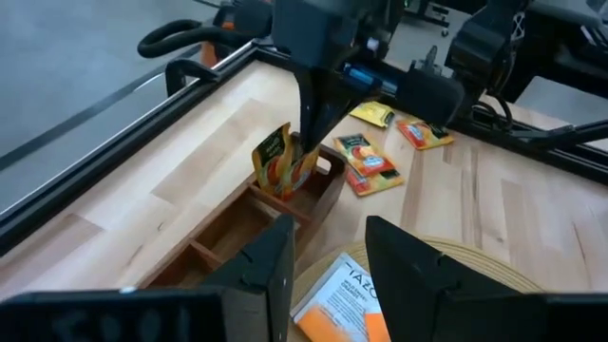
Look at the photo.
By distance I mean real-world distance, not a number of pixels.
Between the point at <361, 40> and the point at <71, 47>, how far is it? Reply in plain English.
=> Somewhere around 8.6 ft.
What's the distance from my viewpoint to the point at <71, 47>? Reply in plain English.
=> Maybe 6.8 ft.
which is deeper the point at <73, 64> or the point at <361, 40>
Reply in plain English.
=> I think the point at <73, 64>.
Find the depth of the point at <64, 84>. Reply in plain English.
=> Roughly 5.9 ft.
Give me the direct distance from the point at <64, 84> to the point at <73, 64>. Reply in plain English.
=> 0.8 ft or so.
